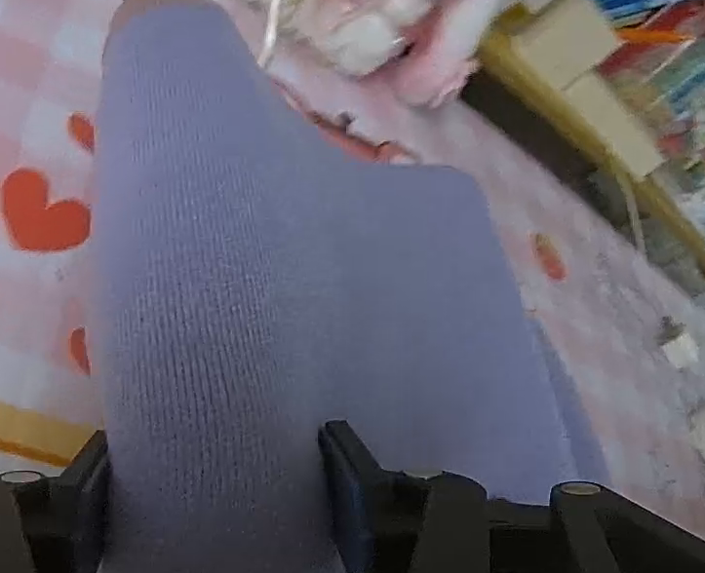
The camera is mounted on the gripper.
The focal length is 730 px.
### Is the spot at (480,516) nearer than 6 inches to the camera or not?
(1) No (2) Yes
2

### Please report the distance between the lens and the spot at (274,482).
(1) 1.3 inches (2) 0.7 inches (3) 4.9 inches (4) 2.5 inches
3

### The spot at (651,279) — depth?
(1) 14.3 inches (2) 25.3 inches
2

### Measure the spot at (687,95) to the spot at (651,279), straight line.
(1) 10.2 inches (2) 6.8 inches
2

